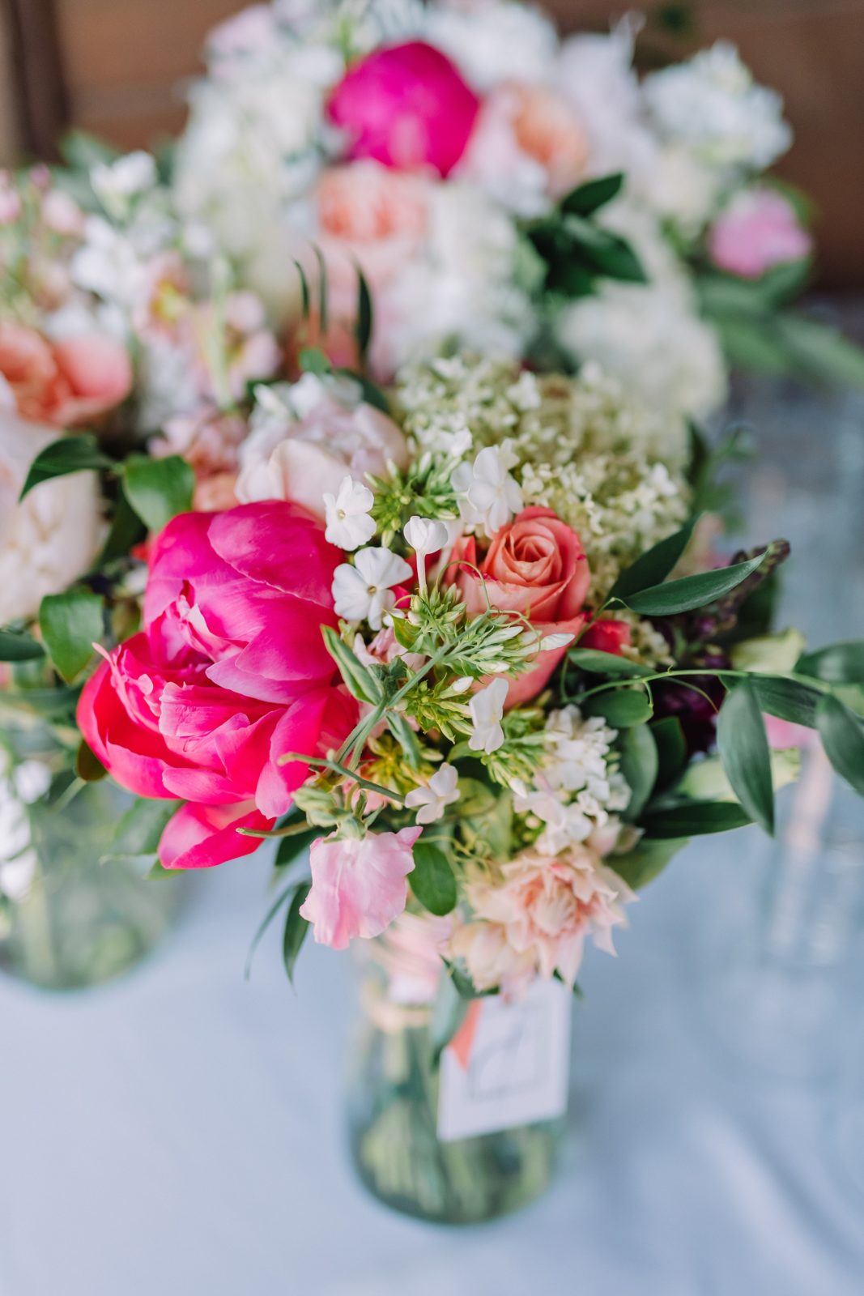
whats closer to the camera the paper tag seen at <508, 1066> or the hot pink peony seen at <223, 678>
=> the hot pink peony
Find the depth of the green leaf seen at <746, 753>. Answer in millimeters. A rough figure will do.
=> 417 mm
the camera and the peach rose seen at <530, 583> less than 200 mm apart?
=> nope
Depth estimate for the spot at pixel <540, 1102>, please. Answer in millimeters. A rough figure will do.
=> 577 mm
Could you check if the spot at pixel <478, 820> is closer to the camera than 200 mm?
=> nope
